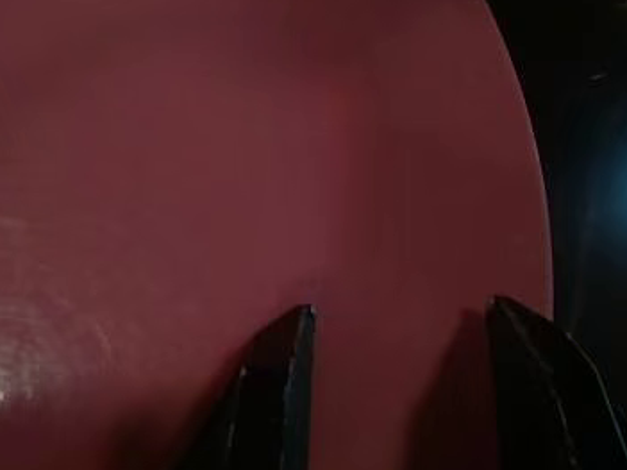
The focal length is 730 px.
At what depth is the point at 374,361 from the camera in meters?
0.11

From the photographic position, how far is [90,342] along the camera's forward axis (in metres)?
0.10

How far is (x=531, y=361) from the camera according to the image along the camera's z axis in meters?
0.09

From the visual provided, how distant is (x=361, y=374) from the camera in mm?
108

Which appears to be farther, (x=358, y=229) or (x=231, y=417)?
(x=358, y=229)

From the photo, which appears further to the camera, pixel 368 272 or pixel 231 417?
pixel 368 272

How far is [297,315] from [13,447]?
4.1cm

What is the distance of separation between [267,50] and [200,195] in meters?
0.03

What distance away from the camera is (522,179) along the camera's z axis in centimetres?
11.4

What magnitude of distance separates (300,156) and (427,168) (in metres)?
0.02

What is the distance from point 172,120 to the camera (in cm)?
11.4

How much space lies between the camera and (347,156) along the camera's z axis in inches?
4.60

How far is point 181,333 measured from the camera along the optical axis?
0.351 ft

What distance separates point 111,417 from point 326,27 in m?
0.07

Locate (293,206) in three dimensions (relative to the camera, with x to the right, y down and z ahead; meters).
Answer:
(-0.003, -0.004, 0.115)

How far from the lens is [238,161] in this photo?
0.12m

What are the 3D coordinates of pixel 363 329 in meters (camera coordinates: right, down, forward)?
(0.008, 0.014, 0.111)

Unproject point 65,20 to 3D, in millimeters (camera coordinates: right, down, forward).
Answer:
(-36, -31, 108)

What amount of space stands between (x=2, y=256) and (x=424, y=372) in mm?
61
